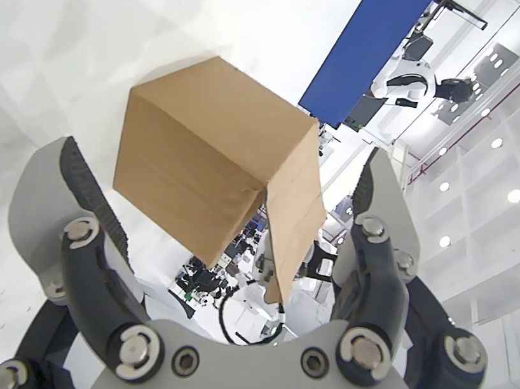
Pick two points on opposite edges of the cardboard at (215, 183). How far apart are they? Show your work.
Physical size ≈ 10.3 cm
Edges: (178, 240), (274, 94)
Apparent size = √((274 − 178)² + (240 − 94)²) = 175 px
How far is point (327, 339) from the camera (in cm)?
6.4
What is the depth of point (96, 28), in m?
0.10
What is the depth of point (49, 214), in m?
0.08
